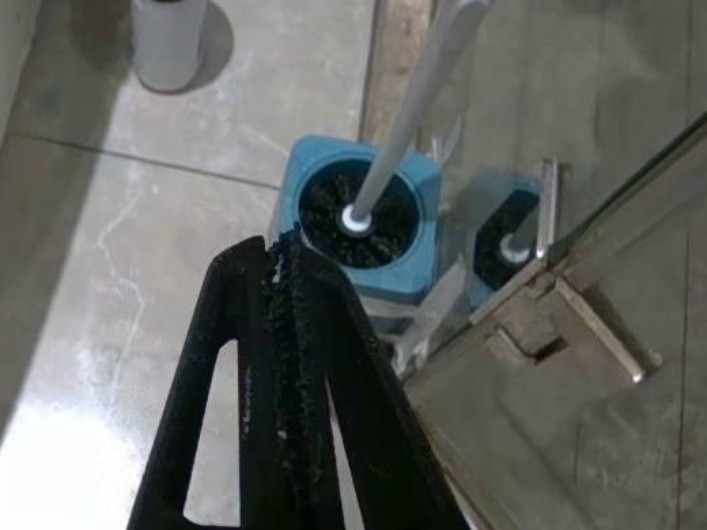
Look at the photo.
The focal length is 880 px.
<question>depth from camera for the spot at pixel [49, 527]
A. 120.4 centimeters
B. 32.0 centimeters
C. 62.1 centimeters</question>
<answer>C</answer>
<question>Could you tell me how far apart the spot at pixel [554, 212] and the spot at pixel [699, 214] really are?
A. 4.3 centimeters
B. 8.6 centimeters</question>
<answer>B</answer>
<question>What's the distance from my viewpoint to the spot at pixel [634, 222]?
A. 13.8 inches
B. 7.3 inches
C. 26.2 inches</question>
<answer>A</answer>
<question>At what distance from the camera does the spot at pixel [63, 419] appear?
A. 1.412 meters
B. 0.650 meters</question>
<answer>B</answer>
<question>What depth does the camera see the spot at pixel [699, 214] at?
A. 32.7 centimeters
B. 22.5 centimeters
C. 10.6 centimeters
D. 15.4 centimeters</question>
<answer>A</answer>
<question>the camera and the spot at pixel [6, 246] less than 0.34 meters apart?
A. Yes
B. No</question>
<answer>B</answer>
